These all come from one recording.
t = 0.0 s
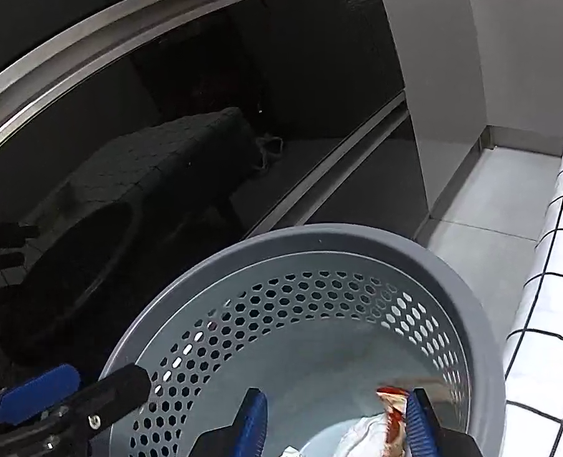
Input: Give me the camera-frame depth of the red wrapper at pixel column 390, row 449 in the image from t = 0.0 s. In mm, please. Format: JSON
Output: {"value_mm": 312}
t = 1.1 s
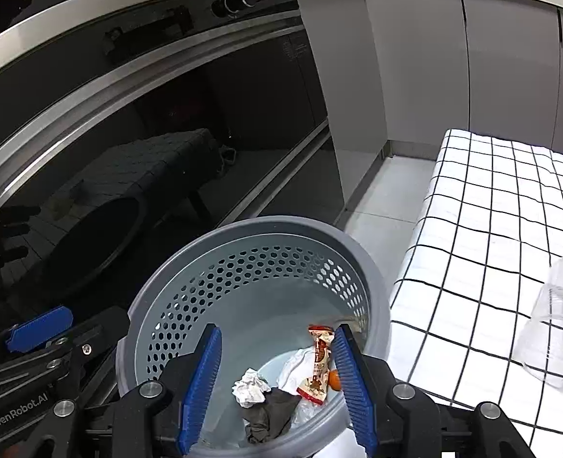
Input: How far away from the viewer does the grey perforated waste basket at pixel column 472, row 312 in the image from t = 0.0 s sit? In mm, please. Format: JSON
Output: {"value_mm": 171}
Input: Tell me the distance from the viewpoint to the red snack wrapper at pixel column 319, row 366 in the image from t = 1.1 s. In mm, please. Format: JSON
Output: {"value_mm": 392}
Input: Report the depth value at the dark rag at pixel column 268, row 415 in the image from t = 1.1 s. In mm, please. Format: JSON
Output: {"value_mm": 373}
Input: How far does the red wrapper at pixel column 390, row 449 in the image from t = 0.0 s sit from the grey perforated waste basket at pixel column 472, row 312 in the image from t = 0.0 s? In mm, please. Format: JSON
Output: {"value_mm": 221}
